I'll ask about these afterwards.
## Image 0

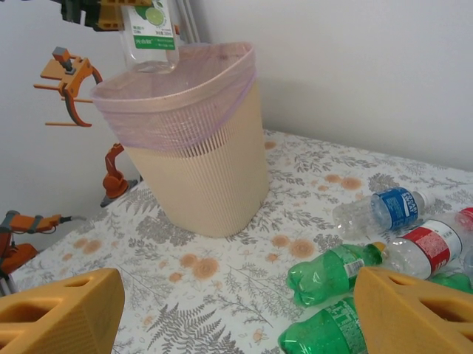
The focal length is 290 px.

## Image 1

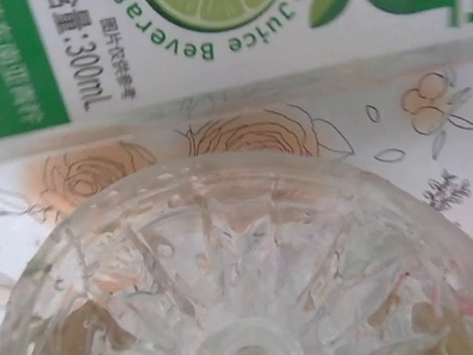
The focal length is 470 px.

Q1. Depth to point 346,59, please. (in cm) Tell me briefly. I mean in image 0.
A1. Roughly 64.9 centimetres from the viewpoint.

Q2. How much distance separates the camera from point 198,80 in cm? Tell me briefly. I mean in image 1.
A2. It's 7.4 centimetres away.

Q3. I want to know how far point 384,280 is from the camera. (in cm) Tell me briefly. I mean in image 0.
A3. Maybe 7.9 centimetres.

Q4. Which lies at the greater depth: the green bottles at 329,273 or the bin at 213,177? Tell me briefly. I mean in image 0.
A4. It would be the bin.

